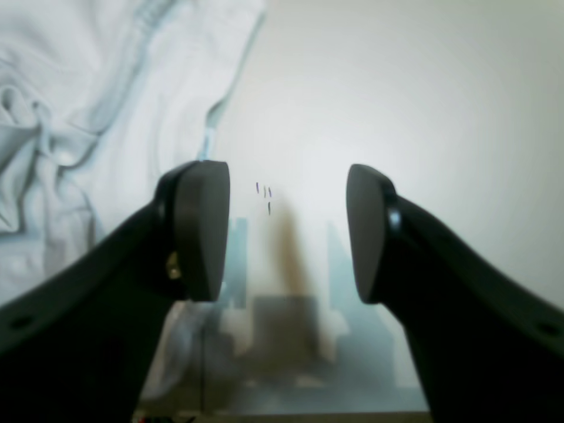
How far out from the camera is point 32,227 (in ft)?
0.582

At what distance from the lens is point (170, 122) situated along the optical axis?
0.600ft

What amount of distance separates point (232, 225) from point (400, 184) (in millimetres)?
100

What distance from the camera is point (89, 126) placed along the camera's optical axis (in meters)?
0.179

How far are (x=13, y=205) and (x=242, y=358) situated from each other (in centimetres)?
15.3

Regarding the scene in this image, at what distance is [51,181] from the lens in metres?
0.179

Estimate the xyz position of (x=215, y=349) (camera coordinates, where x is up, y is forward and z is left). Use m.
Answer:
(-0.079, 0.185, 0.038)

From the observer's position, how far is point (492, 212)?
19.0cm

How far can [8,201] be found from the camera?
6.96 inches

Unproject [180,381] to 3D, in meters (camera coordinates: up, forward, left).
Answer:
(-0.097, 0.184, 0.058)

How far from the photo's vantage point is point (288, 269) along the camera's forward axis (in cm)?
18.6

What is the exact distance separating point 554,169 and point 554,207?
2.3 cm

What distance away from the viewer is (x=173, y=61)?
182 mm

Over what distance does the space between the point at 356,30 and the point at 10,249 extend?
0.757ft

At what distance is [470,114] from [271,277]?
0.152 m

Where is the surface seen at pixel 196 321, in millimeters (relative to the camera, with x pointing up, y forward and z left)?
(-63, 184, 49)

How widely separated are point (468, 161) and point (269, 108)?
0.398 feet

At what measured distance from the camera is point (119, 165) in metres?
0.181
